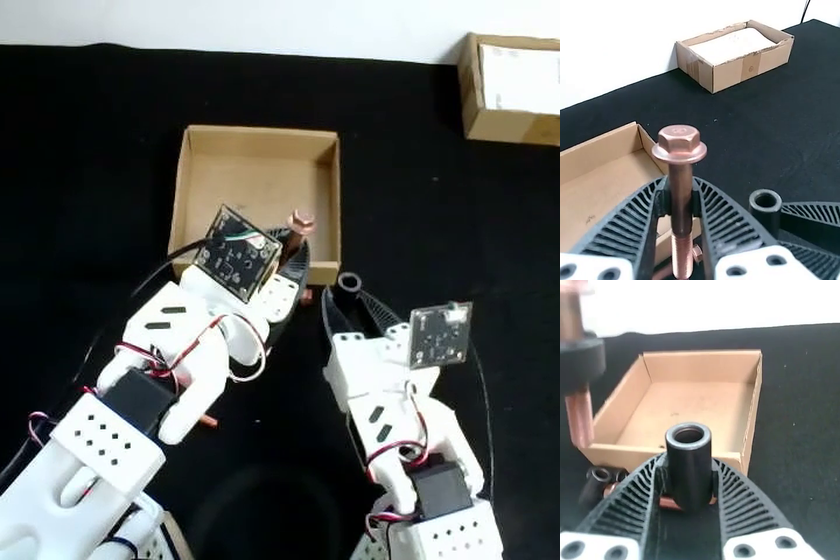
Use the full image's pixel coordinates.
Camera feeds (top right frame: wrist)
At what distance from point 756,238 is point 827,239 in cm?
7.3

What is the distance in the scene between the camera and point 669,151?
4.35 inches

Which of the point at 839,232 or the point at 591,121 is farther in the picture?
the point at 591,121

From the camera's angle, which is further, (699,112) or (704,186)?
(699,112)

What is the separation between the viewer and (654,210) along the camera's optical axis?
11.0 cm

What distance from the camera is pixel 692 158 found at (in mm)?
109

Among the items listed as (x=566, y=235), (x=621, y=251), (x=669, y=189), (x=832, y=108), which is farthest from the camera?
(x=832, y=108)

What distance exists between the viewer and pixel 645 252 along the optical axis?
88mm

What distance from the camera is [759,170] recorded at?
1.224 feet

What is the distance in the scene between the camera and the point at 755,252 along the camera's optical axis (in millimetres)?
78

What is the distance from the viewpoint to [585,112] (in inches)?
20.50

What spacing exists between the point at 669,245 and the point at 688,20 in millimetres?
490

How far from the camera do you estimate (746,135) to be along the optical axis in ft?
1.419

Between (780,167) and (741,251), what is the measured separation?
1.017ft

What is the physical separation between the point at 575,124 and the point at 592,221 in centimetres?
23.6

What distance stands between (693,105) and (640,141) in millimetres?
143

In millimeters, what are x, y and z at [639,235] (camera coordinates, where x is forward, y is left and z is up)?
(91, 21, -33)

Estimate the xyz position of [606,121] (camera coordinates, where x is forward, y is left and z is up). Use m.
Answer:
(0.489, 0.172, 0.035)

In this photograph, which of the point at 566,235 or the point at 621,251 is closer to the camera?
the point at 621,251

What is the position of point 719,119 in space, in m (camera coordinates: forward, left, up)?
(0.470, -0.036, 0.037)

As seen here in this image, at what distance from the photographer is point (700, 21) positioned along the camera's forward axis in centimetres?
60.6

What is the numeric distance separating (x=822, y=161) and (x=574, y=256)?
14.45 inches

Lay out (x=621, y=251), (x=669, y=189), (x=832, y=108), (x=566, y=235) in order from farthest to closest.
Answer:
(x=832, y=108), (x=566, y=235), (x=669, y=189), (x=621, y=251)
